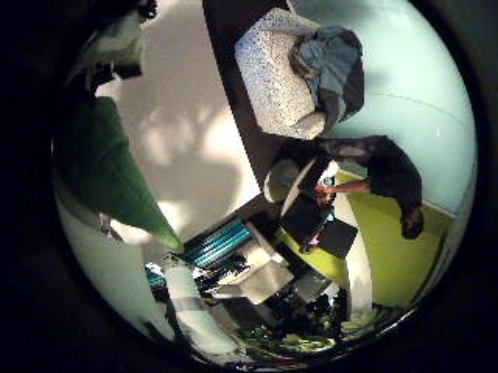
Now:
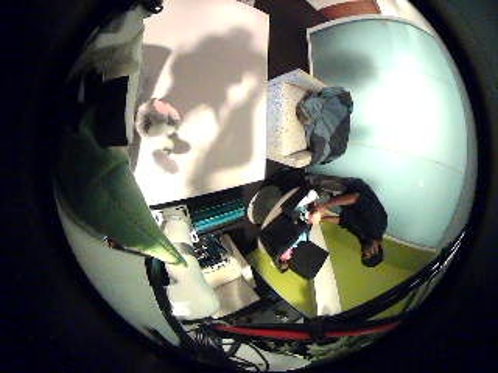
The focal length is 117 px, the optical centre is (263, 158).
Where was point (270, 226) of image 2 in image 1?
[290, 210]
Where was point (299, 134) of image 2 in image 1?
[302, 93]
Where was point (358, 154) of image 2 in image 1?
[375, 106]
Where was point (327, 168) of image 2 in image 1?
[344, 128]
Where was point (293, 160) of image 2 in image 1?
[302, 130]
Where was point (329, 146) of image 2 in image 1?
[343, 102]
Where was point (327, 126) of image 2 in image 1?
[336, 76]
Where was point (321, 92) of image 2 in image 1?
[316, 33]
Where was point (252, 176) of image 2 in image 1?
[237, 199]
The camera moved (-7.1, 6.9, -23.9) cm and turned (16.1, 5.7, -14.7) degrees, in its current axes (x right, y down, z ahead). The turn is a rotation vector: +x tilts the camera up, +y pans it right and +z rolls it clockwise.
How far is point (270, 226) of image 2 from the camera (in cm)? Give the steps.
Match in image 1: (290, 210)
Lens distortion: too large to triangulate
Depth ≈ 99.0 cm
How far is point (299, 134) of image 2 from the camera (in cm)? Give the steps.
Match in image 1: (302, 93)
Lens distortion: too large to triangulate
Depth ≈ 110.1 cm
